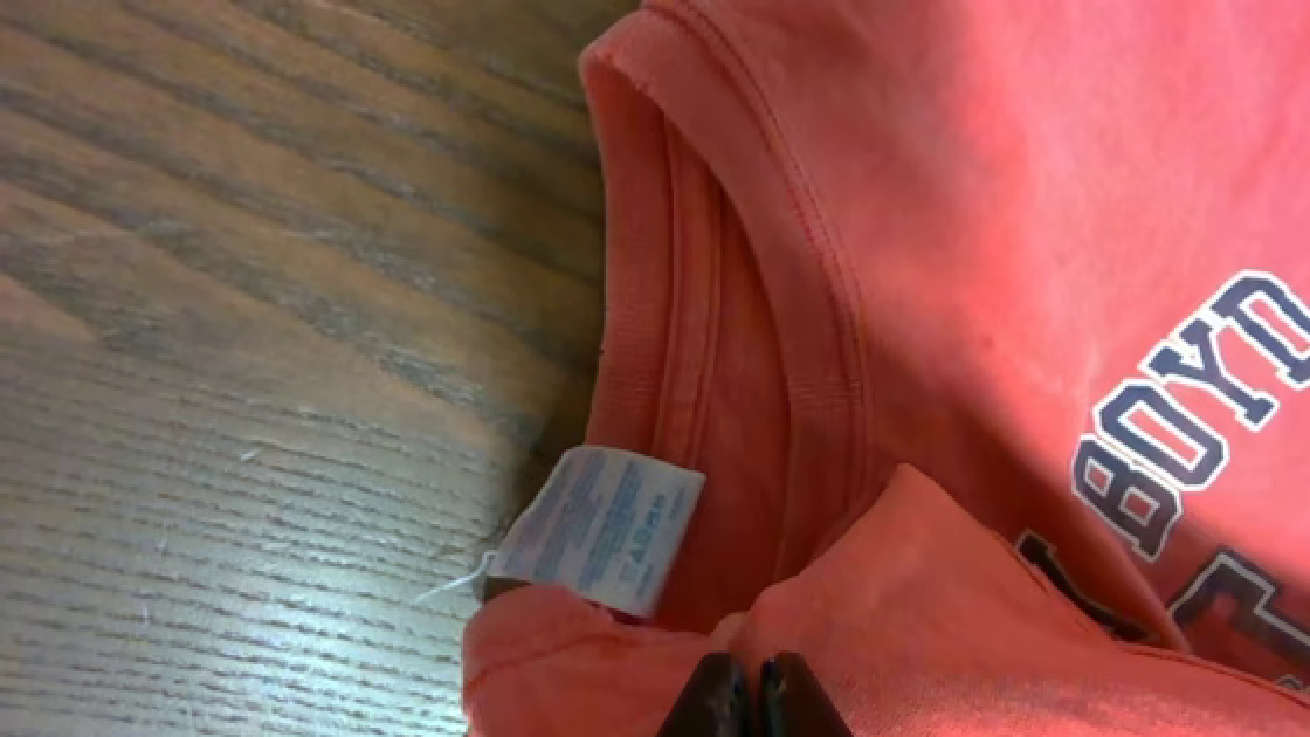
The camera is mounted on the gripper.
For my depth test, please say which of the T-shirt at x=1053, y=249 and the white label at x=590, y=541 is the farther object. the T-shirt
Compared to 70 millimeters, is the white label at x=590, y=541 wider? no
